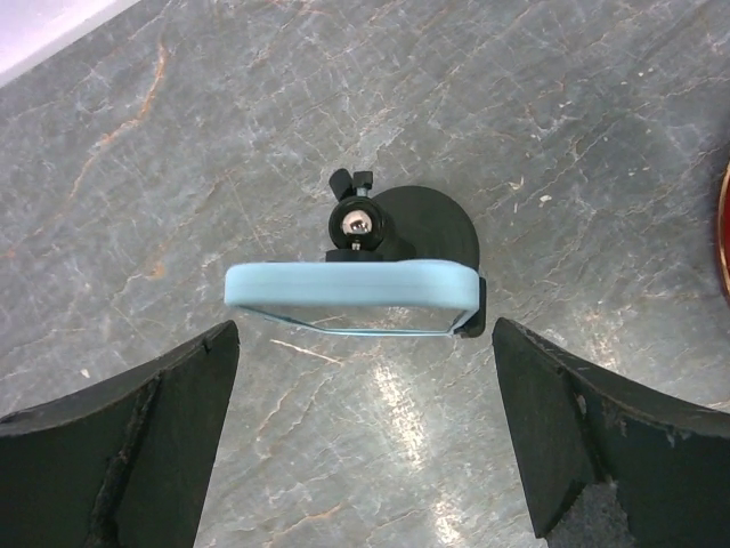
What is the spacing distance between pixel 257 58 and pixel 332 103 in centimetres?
8.9

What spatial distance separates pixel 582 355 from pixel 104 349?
43.0 centimetres

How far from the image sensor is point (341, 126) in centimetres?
39.0

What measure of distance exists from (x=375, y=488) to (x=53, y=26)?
0.56m

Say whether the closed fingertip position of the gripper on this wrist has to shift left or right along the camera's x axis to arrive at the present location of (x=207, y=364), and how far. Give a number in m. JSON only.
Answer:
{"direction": "left", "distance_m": 0.043}

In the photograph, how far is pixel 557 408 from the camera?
9.9 cm

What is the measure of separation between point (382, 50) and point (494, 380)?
0.959 ft

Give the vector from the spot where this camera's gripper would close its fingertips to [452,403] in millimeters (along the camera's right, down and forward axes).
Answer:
(66, 83, 206)

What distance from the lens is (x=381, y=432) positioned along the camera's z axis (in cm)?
36.6

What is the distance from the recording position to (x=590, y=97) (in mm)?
346

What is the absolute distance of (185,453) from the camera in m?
0.11

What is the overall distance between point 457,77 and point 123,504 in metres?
0.37

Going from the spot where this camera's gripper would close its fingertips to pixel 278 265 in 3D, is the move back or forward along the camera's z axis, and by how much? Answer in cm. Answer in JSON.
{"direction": "back", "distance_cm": 2.5}

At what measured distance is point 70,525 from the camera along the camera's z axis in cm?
6.8

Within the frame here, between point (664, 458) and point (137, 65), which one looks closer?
point (664, 458)

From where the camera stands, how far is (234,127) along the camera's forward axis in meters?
0.41

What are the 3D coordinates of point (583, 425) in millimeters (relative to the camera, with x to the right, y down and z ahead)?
(42, 29, 87)

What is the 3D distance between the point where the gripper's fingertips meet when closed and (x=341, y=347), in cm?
23.4

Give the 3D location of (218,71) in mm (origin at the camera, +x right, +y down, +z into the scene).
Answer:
(-145, -194, 421)

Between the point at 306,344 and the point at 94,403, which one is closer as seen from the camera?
the point at 94,403

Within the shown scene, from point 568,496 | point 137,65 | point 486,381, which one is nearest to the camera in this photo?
point 568,496

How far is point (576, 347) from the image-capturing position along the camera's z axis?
0.34m

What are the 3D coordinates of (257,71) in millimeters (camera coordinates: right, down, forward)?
(-106, -189, 412)

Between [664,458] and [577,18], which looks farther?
[577,18]

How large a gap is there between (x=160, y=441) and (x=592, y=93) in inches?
14.82

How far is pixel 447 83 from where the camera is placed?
37.1cm

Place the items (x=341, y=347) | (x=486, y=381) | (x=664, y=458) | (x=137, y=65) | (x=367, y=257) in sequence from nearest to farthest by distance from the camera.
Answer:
(x=664, y=458)
(x=367, y=257)
(x=486, y=381)
(x=341, y=347)
(x=137, y=65)
